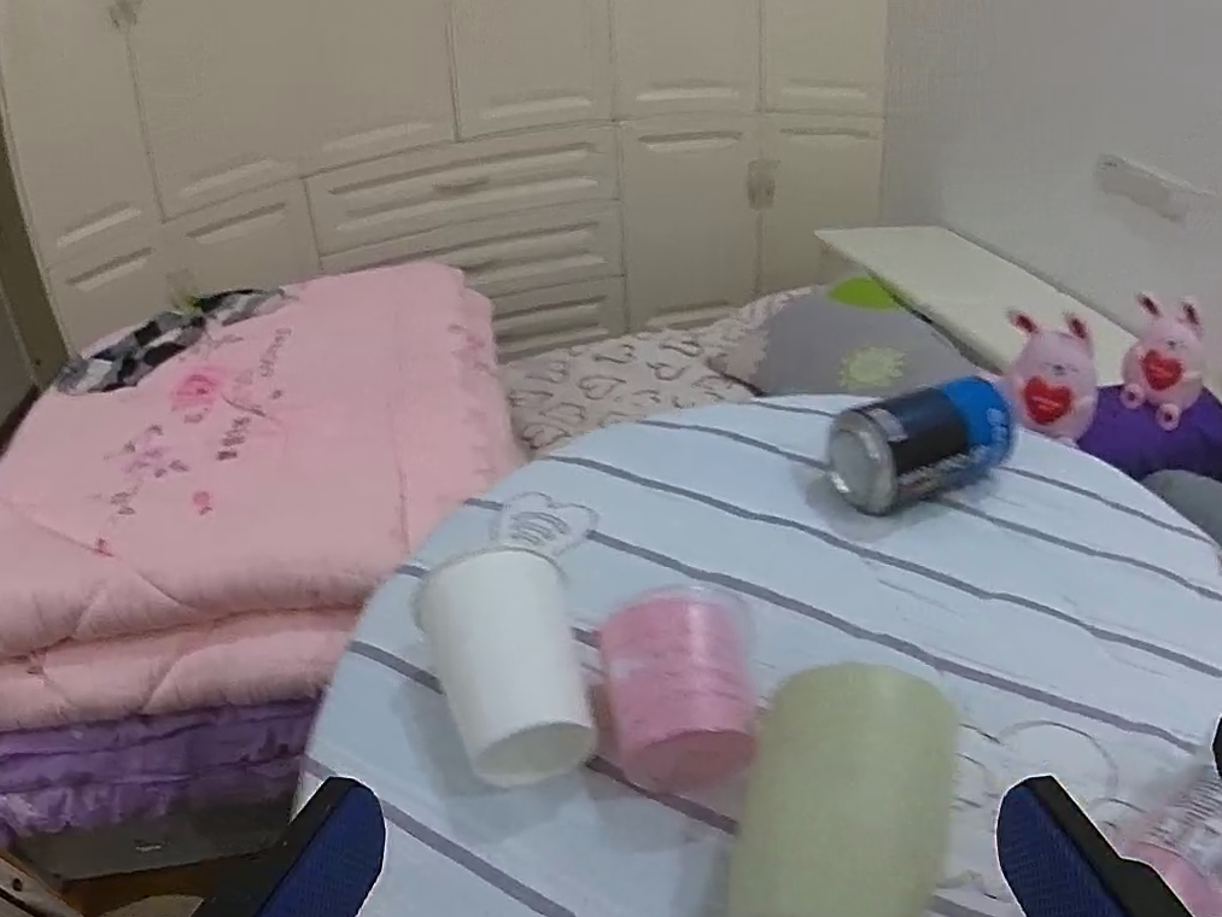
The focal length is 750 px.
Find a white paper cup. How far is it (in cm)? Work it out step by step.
Position in the image: (491, 611)
Endpoints: (478, 550), (530, 782)
Size in pixels = sqrt((530 - 478)^2 + (782 - 550)^2) = 238 px
Physical size: about 10.0 cm
Distance = focal length * physical size / size in pixels = 750 * 10.0 / 238 = 31.5 cm
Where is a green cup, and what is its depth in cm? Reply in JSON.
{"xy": [853, 780], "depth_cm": 23.1}
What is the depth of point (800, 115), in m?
1.74
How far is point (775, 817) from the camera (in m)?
0.23
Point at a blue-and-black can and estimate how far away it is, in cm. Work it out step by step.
Position in the image: (913, 448)
Endpoints: (907, 394), (934, 492)
Size in pixels = sqrt((934 - 907)^2 + (492 - 394)^2) = 102 px
Physical size: about 6.0 cm
Distance = focal length * physical size / size in pixels = 750 * 6.0 / 102 = 44.1 cm
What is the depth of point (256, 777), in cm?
77.3
